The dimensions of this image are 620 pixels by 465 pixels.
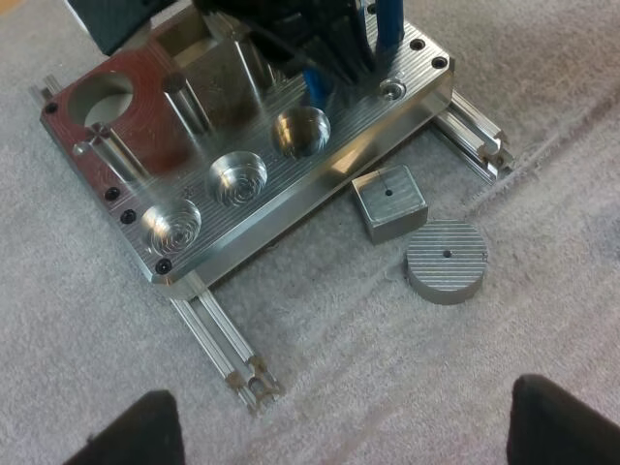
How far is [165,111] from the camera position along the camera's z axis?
0.414 metres

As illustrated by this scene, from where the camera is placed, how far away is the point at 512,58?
1.505 feet

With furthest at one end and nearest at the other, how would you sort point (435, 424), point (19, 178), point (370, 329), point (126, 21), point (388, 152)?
1. point (19, 178)
2. point (388, 152)
3. point (370, 329)
4. point (435, 424)
5. point (126, 21)

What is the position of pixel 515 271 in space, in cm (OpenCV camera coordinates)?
(12.7, 1.9, 38.9)

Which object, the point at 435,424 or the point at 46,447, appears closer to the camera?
the point at 435,424

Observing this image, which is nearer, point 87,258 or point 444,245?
point 444,245

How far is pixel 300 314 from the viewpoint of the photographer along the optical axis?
1.308 ft

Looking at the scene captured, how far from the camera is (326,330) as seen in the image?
391mm

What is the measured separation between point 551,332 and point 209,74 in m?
0.288

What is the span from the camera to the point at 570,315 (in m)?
0.372

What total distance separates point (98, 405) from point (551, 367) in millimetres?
291

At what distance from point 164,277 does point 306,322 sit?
0.098 metres

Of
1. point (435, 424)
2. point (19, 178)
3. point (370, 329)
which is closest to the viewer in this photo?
point (435, 424)

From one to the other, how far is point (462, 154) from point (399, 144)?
47 millimetres

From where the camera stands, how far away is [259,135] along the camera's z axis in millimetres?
395

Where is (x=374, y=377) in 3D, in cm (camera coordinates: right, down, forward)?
(3.3, 8.5, 37.4)

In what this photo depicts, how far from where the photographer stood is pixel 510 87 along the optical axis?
0.448m

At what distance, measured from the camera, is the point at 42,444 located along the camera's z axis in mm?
388

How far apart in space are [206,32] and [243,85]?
82 mm

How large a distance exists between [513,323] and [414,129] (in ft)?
0.489

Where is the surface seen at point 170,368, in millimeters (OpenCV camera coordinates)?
(-101, 84, 397)

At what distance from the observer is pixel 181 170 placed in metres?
0.393
